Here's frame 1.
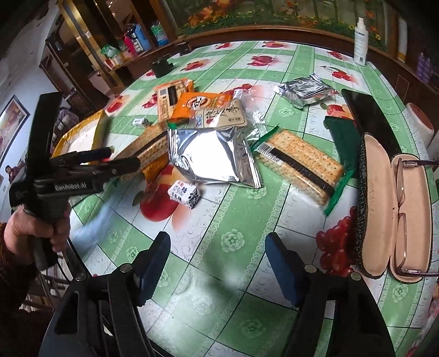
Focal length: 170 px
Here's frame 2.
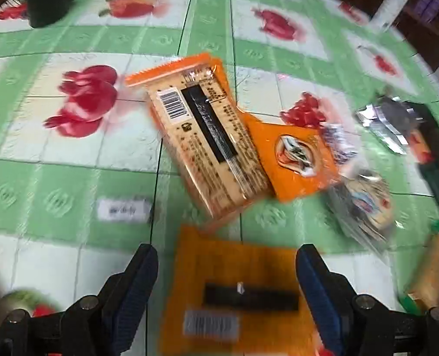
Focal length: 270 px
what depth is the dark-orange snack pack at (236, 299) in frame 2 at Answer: 14.1 cm.
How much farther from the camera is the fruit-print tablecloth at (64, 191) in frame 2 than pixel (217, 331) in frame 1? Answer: 5.3 cm.
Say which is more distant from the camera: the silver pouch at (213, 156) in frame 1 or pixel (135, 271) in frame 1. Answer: The silver pouch at (213, 156) in frame 1.
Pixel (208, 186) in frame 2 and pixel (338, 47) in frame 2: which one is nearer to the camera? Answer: Pixel (208, 186) in frame 2.
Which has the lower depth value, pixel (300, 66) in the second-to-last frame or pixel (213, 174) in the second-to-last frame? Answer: Pixel (213, 174) in the second-to-last frame.
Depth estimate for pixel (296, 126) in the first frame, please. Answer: 19.9 cm.
